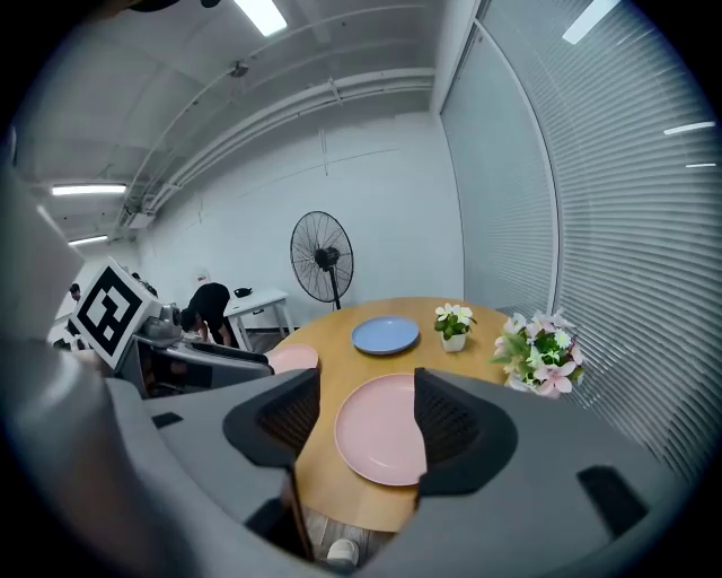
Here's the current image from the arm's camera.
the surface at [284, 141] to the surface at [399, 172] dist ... 167 centimeters
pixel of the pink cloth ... No pink cloth in this image
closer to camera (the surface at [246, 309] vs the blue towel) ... Not in the image
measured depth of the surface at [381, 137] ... 157 centimeters
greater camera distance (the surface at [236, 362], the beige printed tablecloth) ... No beige printed tablecloth in view
